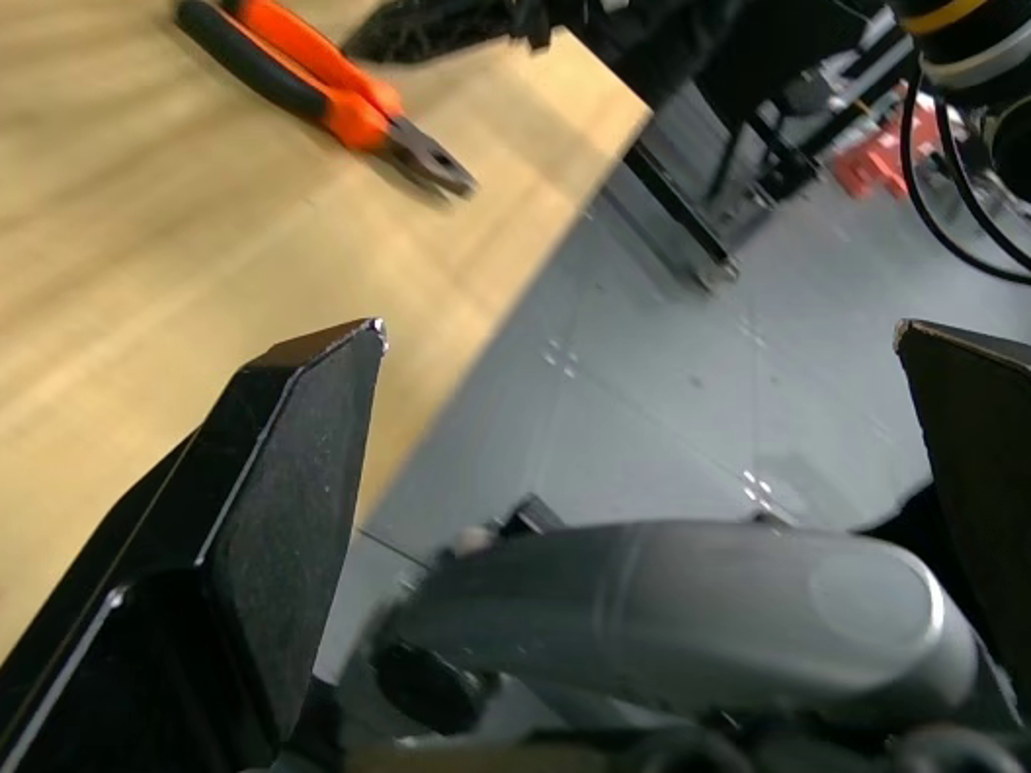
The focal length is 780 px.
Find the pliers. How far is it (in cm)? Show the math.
Location: (264, 45)
Opposite edges: (205, 0), (465, 195)
Span in the image = √((465 - 205)² + (195 - 0)²) = 325 px
Actual span ≈ 14.5 cm
Distance = focal length · actual span / span in the image = 780 · 14.5 / 325 = 34.8 cm
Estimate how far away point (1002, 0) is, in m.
0.29
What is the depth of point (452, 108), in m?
0.44
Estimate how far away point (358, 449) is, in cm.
9.7
